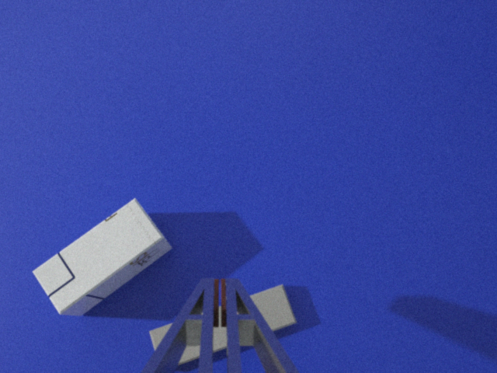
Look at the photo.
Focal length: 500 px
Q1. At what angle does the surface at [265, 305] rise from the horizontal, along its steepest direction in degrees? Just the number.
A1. 0

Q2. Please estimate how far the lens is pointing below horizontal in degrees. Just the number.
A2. 74

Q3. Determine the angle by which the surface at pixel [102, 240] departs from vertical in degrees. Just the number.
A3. 90

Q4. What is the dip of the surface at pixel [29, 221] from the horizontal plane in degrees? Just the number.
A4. 0

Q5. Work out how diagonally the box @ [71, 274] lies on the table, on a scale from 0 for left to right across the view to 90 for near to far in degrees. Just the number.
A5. 38

